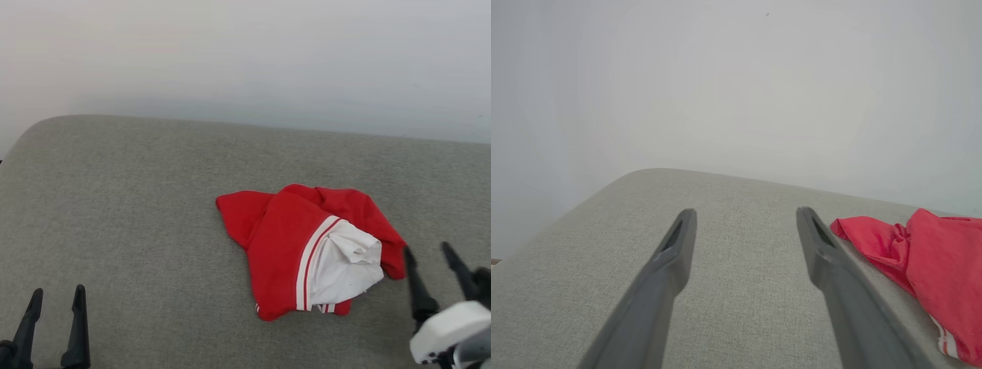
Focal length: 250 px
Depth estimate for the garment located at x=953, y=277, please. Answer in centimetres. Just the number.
23.7

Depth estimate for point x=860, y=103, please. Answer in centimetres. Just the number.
57.7

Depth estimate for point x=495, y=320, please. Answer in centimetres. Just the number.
22.3

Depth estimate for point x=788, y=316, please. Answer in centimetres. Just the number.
25.0

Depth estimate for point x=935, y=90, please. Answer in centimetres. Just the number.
54.6

